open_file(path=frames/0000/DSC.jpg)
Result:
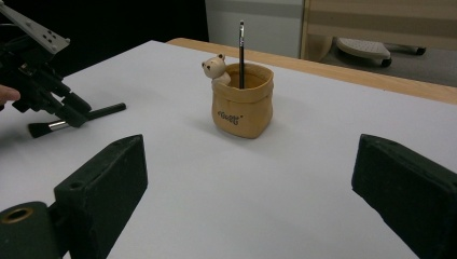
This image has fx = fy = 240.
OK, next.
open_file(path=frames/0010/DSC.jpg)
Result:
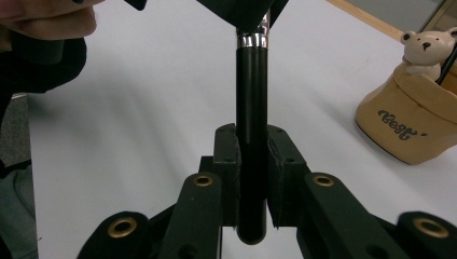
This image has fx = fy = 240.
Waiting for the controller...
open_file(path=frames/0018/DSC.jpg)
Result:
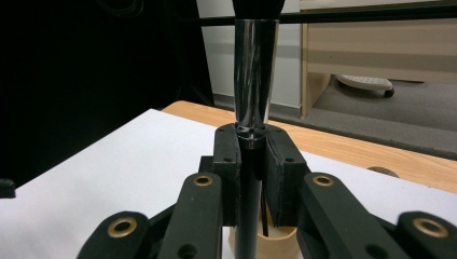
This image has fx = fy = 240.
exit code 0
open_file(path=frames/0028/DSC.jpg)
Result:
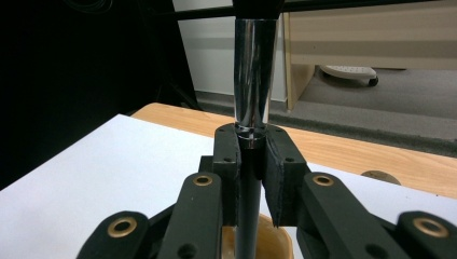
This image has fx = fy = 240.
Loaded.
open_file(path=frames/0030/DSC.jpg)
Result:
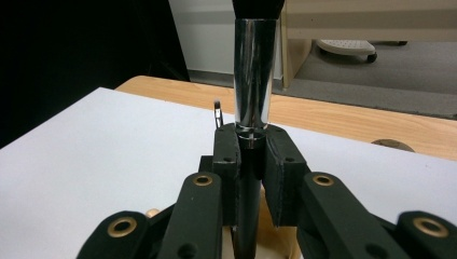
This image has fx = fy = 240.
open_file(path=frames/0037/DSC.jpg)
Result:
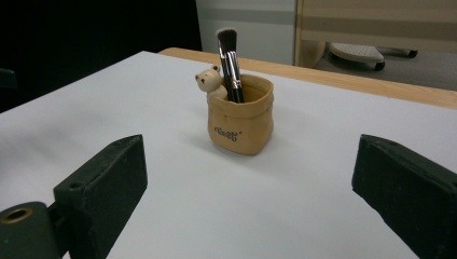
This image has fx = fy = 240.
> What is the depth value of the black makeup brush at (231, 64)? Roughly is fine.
28 centimetres
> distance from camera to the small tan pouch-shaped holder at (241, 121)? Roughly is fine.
26 centimetres
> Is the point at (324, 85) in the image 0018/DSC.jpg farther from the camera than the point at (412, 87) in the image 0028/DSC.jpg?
yes
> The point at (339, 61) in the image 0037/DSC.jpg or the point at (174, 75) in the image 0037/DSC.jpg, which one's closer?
the point at (174, 75) in the image 0037/DSC.jpg
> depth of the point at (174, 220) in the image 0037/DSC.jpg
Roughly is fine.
23 centimetres
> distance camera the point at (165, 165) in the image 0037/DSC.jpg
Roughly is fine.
29 centimetres
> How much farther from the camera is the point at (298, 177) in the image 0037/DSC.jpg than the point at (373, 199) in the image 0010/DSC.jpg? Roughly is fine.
6 centimetres
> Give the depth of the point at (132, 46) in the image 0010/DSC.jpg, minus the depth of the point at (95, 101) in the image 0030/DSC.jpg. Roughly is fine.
-16 centimetres
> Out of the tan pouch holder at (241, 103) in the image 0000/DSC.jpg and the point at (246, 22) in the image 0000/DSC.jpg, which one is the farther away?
the point at (246, 22) in the image 0000/DSC.jpg
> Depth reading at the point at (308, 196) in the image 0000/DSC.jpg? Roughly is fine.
24 centimetres
